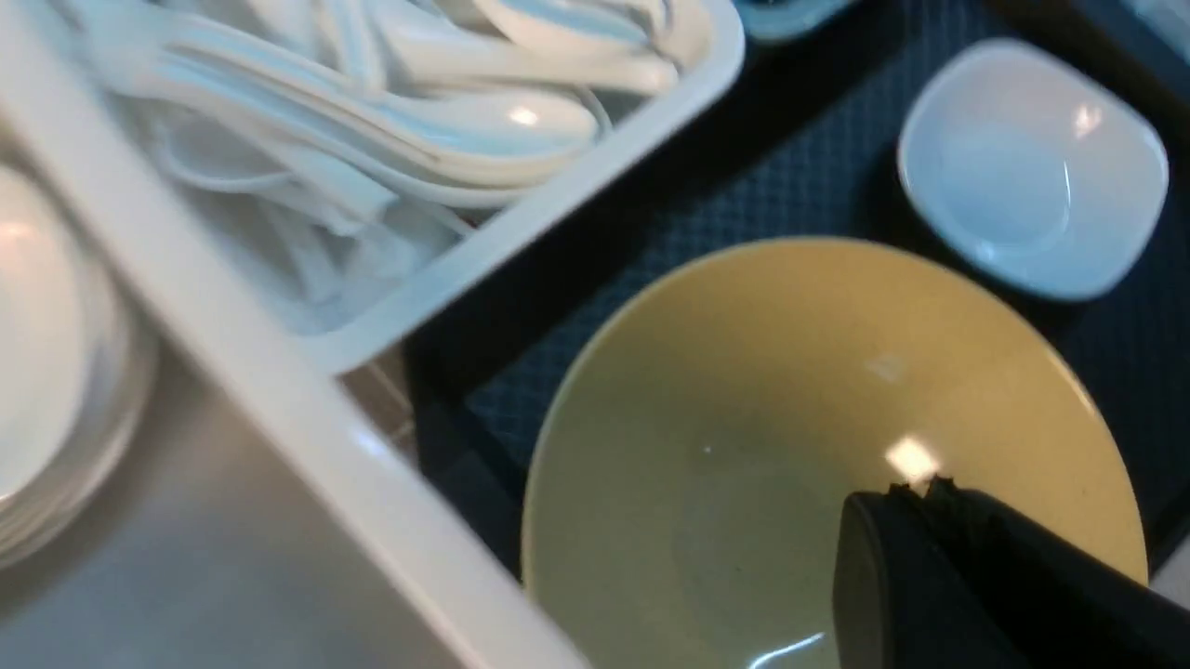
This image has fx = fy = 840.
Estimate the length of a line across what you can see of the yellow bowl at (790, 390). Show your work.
Physical size ≈ 21.7 cm
Edges: (521, 530), (1076, 378)
Size in pixels = √((1076 − 521)² + (530 − 378)²) = 575 px
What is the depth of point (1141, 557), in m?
0.302
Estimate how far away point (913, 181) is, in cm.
39.9
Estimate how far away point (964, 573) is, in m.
0.100
